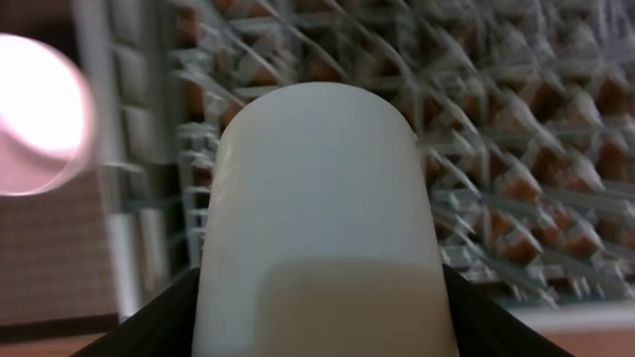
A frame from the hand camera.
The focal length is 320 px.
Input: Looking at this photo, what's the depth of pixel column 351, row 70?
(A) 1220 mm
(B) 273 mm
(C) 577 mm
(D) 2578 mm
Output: (B)
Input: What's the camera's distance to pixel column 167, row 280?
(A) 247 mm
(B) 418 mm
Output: (A)
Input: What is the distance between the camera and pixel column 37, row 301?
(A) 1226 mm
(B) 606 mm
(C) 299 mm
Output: (C)
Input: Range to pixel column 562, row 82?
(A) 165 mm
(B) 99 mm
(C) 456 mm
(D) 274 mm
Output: (D)
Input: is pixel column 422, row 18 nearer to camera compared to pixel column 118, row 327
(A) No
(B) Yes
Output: (A)
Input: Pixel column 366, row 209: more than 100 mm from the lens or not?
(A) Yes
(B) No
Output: (B)
